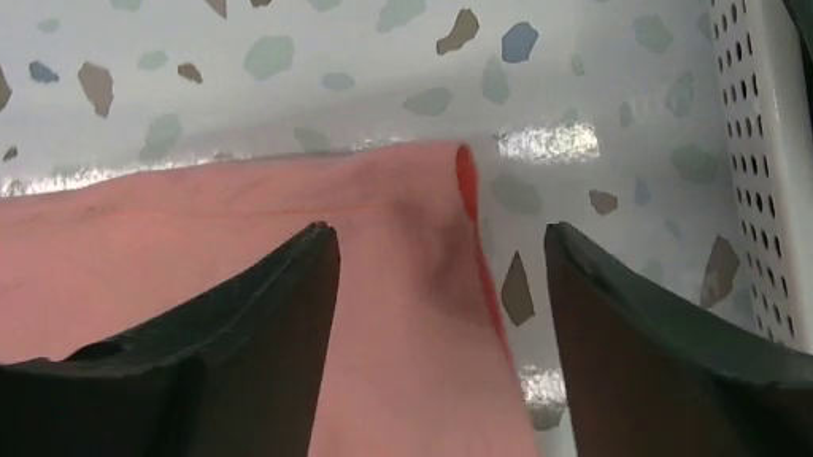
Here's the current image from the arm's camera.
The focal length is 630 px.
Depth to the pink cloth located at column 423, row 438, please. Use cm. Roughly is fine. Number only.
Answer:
23
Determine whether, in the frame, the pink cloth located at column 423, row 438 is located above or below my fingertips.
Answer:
below
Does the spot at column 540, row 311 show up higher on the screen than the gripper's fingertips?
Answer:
no
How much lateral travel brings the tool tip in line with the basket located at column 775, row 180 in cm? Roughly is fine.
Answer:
right by 8
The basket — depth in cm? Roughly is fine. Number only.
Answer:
15
